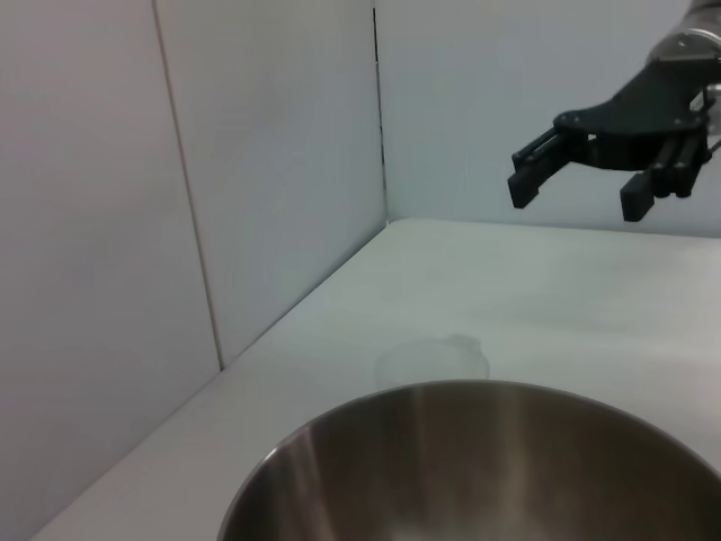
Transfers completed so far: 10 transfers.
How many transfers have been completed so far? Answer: A total of 10 transfers have been completed so far.
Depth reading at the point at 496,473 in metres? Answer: 0.370m
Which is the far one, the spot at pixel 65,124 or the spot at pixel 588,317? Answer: The spot at pixel 588,317
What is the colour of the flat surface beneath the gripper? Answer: White or off-white.
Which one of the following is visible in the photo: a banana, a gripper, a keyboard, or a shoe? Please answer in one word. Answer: Gripper
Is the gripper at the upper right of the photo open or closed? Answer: It is open.
